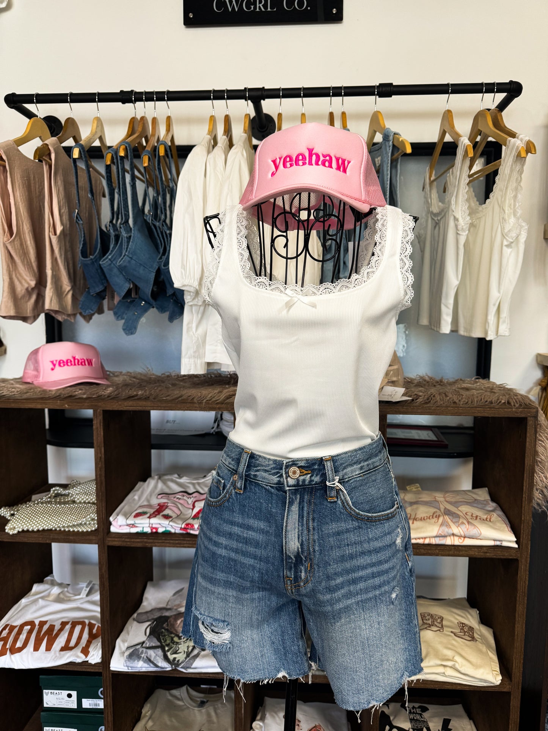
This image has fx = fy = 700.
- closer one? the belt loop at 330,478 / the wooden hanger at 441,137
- the belt loop
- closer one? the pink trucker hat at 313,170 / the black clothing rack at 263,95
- the pink trucker hat
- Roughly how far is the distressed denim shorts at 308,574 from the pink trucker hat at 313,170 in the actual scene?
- 63.5 centimeters
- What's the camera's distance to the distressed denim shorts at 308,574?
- 113.2 centimeters
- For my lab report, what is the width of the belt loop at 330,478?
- 1.3 centimeters
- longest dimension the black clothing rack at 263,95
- 126.1 centimeters
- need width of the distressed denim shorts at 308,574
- 41.3 centimeters
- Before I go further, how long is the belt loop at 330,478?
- 6.9 centimeters
